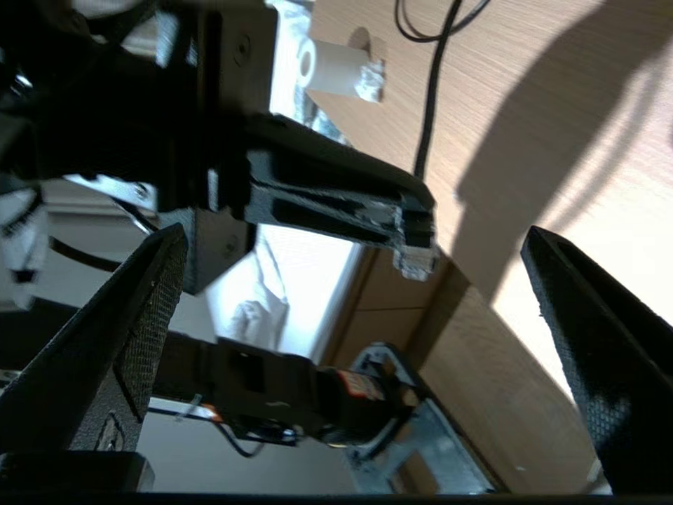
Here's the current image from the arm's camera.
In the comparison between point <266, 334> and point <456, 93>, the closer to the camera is point <456, 93>.
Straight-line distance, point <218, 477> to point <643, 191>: 1.499 m.
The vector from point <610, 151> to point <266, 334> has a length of 1.390 m.
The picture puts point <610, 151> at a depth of 0.354 m.
